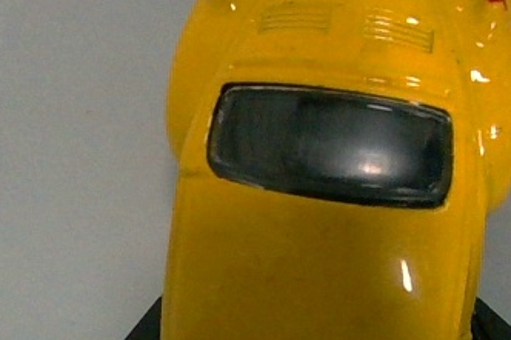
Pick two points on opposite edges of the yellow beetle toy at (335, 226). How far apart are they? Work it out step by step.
Real span: about 3.7 cm
Edges: (171, 222), (483, 231)
Apparent span = sqrt((483 - 171)^2 + (231 - 222)^2) = 312 px
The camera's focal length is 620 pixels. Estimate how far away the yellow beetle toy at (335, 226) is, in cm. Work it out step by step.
Distance = focal length * real span / apparent span = 620 * 3.7 / 312 = 7.4 cm
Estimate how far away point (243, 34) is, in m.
0.075
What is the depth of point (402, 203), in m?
0.068
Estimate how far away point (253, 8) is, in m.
0.077
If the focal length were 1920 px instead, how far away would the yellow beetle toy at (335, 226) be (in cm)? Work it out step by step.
Distance = focal length * real span / apparent span = 1920 * 3.7 / 312 = 22.8 cm
